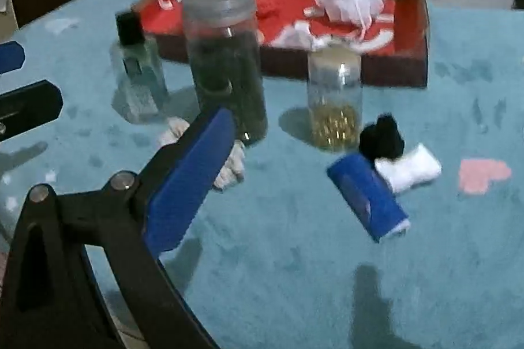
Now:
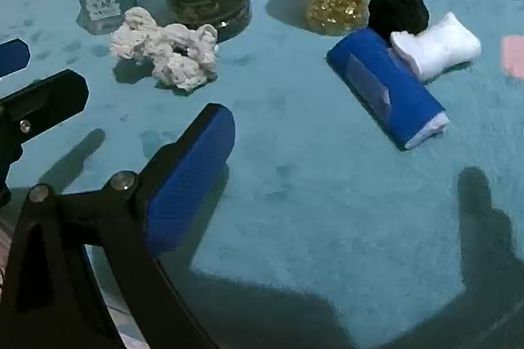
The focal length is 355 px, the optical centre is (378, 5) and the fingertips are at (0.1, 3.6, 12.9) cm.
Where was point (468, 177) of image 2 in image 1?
[419, 264]
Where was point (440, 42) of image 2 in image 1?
[409, 167]
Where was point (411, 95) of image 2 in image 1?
[385, 206]
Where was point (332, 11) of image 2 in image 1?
[332, 134]
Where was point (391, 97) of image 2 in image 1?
[371, 207]
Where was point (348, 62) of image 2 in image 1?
[343, 178]
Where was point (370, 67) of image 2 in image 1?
[357, 184]
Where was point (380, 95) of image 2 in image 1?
[364, 205]
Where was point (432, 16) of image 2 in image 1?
[406, 146]
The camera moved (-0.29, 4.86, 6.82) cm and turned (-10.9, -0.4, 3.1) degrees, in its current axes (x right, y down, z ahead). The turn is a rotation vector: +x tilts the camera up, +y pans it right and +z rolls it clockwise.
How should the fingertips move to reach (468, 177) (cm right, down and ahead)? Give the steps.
Match in image 1: (419, 264)
Lens distortion: too large to triangulate
Depth ≈ 12.9 cm
Right of the camera ≈ 3.7 cm
Down from the camera ≈ 7.0 cm
From the fingertips = (right, down, depth) − fingertips = (3.7, 7.0, 12.9) − (0.1, 3.6, 12.9) = (3.6, 3.4, 0.0) cm
Between the fingers? no
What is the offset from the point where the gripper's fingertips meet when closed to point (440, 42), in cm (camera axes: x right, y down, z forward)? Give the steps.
Match in image 1: (409, 167)
Lens distortion: too large to triangulate
Depth ≈ 18.0 cm
Right of the camera = (x − centre x) × depth ÷ focal length = (440 − 378) × 18.0 ÷ 355 = 3.1 cm
Down from the camera = (y − centre y) × depth ÷ focal length = (42 − 5) × 18.0 ÷ 355 = 1.9 cm
From the fingertips = (right, down, depth) − fingertips = (3.1, 1.9, 18.0) − (0.1, 3.6, 12.9) = (3.0, -1.7, 5.1) cm
Between the fingers? no
